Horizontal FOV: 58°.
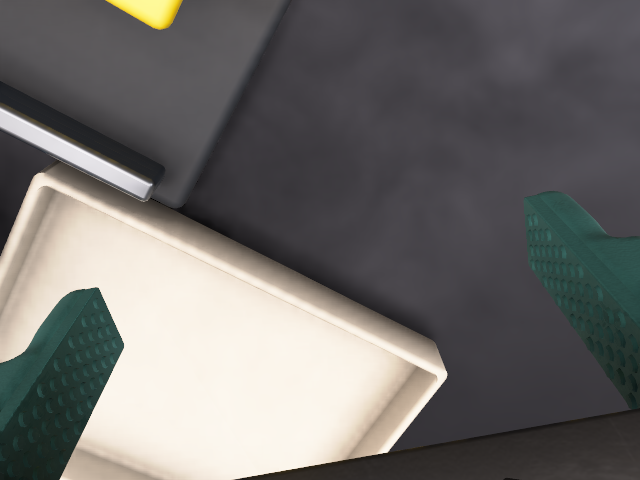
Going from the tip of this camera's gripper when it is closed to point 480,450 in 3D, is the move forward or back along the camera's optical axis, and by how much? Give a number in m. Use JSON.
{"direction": "back", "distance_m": 0.091}

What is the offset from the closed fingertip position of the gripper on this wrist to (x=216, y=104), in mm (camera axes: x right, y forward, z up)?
(-30, 28, 51)

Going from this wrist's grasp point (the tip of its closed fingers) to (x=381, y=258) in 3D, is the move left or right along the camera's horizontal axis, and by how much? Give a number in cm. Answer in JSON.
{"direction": "right", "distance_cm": 2.5}

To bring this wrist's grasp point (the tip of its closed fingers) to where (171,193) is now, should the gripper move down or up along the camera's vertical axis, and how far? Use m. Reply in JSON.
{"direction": "up", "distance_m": 0.025}

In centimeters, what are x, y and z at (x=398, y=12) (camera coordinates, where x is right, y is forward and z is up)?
(2.5, 18.7, 7.3)

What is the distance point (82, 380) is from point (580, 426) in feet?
0.369

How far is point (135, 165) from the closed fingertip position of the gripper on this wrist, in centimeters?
6.6

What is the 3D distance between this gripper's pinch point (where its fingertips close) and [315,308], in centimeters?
5.4

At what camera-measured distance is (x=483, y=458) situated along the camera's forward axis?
0.197ft

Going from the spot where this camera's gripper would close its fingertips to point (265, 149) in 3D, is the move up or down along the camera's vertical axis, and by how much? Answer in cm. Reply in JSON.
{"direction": "up", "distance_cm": 4.1}

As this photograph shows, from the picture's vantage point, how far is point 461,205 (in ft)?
0.702

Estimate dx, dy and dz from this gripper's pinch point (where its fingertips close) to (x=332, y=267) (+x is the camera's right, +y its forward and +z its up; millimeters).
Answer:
(7, 69, -1)

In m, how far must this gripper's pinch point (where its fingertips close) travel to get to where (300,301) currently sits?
0.052

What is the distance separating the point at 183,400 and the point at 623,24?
213 mm

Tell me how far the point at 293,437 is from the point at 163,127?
0.468ft

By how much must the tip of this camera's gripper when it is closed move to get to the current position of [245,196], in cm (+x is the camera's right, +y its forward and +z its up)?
(-2.5, 5.7, 2.5)

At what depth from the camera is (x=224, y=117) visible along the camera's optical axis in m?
0.183

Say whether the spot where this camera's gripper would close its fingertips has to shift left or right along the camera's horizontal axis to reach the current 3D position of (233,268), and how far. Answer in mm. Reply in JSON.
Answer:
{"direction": "left", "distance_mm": 27}

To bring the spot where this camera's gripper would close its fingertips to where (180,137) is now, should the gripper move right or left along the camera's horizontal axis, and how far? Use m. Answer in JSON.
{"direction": "left", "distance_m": 0.042}

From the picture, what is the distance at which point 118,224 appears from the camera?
207 millimetres
